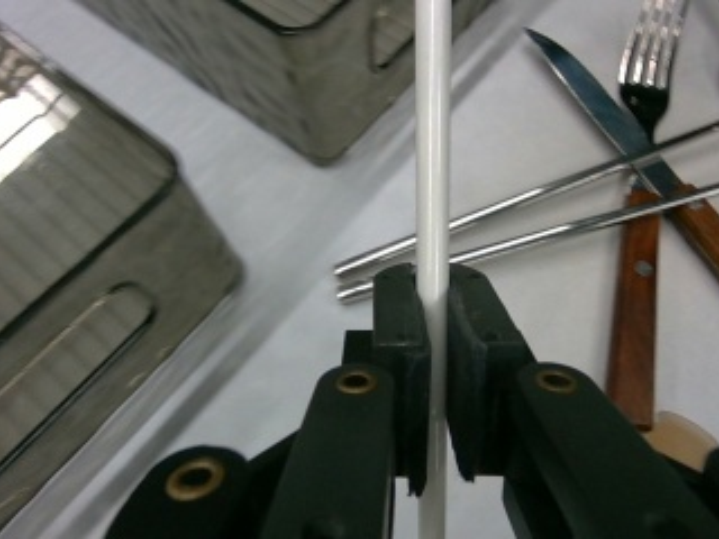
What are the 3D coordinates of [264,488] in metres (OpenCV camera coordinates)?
(-0.012, 0.027, 0.062)

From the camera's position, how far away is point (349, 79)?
0.624 ft

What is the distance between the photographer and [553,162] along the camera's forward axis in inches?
8.56

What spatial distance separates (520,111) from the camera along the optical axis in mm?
229

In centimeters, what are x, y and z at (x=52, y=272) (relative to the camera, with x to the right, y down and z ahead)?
(-12.9, 0.1, 21.2)

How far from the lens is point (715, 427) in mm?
169

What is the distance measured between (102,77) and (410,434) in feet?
0.851

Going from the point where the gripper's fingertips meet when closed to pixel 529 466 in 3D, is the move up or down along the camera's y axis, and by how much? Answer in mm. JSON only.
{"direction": "down", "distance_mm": 20}

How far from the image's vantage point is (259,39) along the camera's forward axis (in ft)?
0.550

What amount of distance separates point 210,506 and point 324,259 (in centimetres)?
15.8

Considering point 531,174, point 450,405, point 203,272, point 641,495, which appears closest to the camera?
point 641,495

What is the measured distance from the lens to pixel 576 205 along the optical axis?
0.208 m

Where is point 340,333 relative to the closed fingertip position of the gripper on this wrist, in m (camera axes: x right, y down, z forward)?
(-0.023, 0.018, 0.082)

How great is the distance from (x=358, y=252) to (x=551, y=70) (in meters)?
0.136

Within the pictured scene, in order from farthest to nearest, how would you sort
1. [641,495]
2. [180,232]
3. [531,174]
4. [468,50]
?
[468,50], [531,174], [180,232], [641,495]

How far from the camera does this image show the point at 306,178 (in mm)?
224

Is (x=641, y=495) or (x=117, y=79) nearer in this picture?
(x=641, y=495)

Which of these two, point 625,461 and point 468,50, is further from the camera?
point 468,50

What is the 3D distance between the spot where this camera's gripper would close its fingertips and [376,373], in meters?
0.044

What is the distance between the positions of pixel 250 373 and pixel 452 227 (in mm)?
101

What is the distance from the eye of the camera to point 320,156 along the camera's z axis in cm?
21.6

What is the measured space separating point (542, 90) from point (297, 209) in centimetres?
13.2

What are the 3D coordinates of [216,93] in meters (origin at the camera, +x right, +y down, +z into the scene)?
(-0.068, -0.085, 0.238)

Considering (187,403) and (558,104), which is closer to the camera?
(187,403)

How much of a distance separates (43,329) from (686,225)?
22.8 centimetres

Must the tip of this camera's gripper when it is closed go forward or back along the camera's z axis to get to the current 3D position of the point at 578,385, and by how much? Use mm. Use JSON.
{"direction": "back", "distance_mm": 46}

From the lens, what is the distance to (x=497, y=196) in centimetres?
21.3
